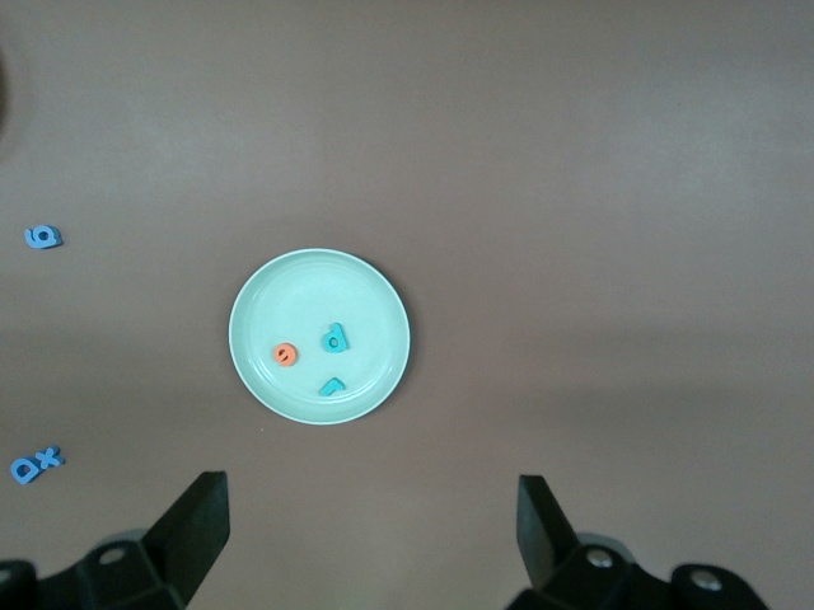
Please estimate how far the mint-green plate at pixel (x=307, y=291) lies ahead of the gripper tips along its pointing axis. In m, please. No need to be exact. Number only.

0.39

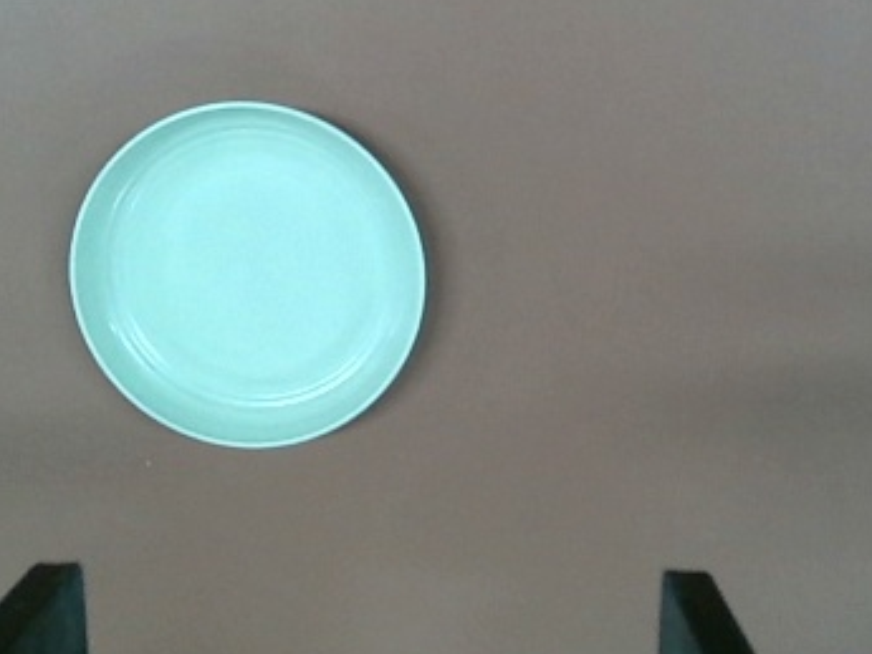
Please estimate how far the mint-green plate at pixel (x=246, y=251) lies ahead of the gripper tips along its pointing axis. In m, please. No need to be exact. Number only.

0.40

